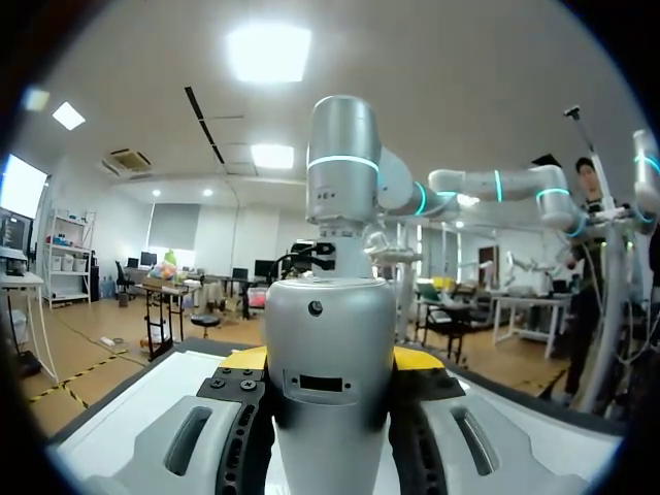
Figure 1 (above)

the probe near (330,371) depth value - 0.07 m
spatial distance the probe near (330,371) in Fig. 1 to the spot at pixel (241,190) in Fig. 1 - 4.47 m
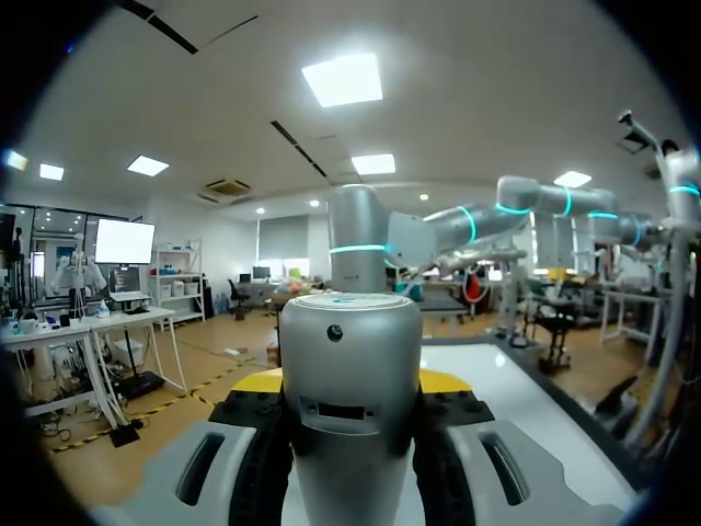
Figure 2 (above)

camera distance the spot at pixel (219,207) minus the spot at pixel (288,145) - 2.00 m
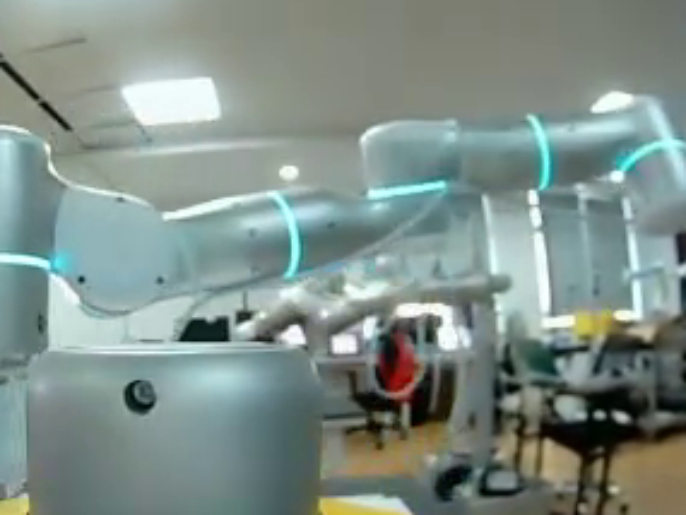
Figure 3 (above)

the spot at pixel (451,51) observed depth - 3.06 m
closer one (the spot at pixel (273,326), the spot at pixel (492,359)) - the spot at pixel (273,326)
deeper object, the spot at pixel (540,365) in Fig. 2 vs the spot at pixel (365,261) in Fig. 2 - the spot at pixel (540,365) in Fig. 2
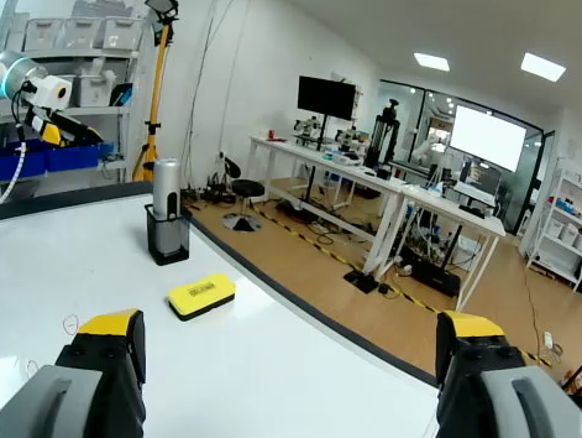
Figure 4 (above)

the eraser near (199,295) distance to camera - 0.37 m
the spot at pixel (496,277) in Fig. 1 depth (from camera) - 4.27 m
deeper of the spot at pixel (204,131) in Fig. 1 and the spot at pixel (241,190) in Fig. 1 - the spot at pixel (241,190) in Fig. 1
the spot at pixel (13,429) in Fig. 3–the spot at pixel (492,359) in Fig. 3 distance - 2.26 m
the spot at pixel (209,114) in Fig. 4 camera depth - 2.60 m
